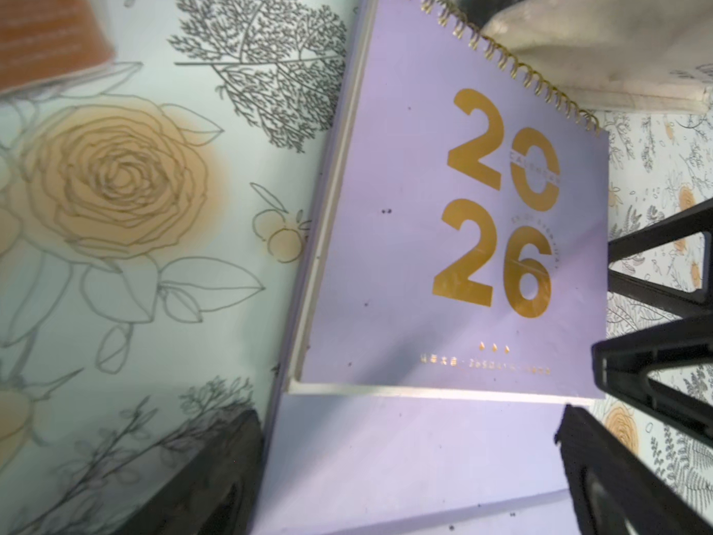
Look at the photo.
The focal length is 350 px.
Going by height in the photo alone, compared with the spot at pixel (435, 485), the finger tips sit higher.
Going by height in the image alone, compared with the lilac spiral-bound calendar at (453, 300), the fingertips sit lower.
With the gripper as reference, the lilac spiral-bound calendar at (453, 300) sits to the right.
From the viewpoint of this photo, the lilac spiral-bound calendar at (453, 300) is 12.5 centimetres away.
